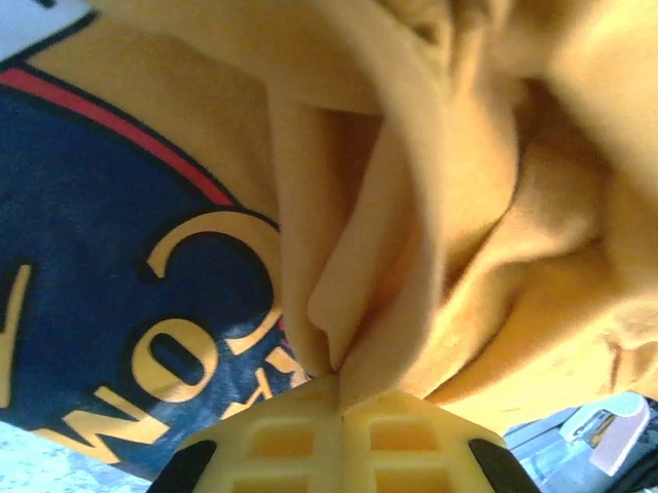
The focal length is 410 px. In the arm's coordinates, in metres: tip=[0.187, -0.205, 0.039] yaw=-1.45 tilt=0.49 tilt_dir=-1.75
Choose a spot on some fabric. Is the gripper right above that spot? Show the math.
Fabric: at (396, 143)
Where the gripper would land: (297, 328)
Offset right in the image ≈ 0.011 m
Offset up in the image ≈ 0.058 m
Image right, in the arm's axes = (cos(yaw), sin(yaw)) = (cos(-1.45), sin(-1.45)) = (0.121, -0.993)
Image up, in the arm's axes = (-sin(yaw), cos(yaw)) = (0.993, 0.121)
Move = offset right × image right + offset up × image up = 0.011 × (0.121, -0.993) + 0.058 × (0.993, 0.121) = (0.059, -0.004) m
Target = tip + move = (0.187, -0.205) + (0.059, -0.004) = (0.246, -0.209) m
Distance to move = √(0.059² + (-0.004)²) = 0.059 m
Lined up (within 0.02 m)? 0.059 ≥ 0.02, so no
